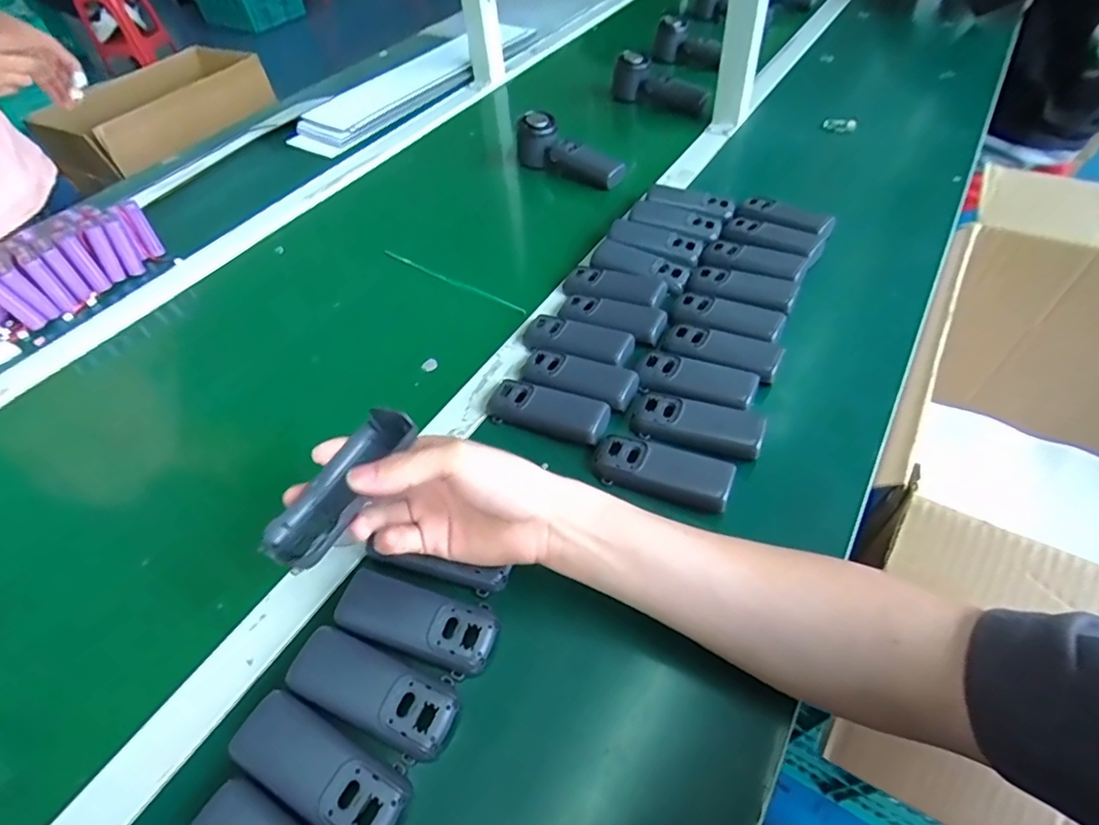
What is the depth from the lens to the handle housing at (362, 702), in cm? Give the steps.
Edge pixels: (298, 652), (450, 732)
Actual span parallel to the image plane: about 10.7 cm
Apparent span = sqrt((450 - 298)^2 + (732 - 652)^2) = 172 px
Focal length: about 550 px
Depth = focal length * actual span / apparent span = 550 * 10.7 / 172 = 34.2 cm
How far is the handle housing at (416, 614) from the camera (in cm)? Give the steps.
Edge pixels: (343, 593), (492, 648)
Actual span parallel to the image plane: about 10.6 cm
Apparent span = sqrt((492 - 343)^2 + (648 - 593)^2) = 159 px
Depth = focal length * actual span / apparent span = 550 * 10.6 / 159 = 36.7 cm
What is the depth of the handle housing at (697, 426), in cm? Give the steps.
Edge pixels: (631, 414), (762, 439)
Actual span parallel to the image plane: about 11.1 cm
Apparent span = sqrt((762 - 631)^2 + (439 - 414)^2) = 133 px
Depth = focal length * actual span / apparent span = 550 * 11.1 / 133 = 45.9 cm
